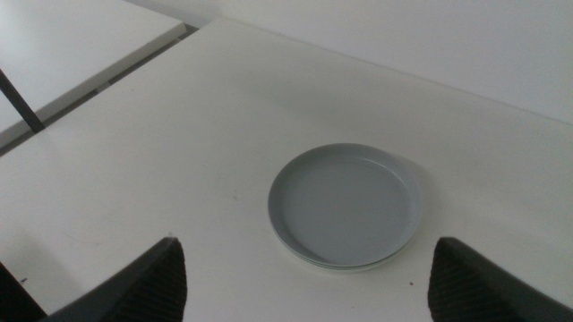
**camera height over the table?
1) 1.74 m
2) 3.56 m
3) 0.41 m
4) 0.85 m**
3

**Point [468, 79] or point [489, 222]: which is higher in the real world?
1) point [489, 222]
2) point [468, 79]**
2

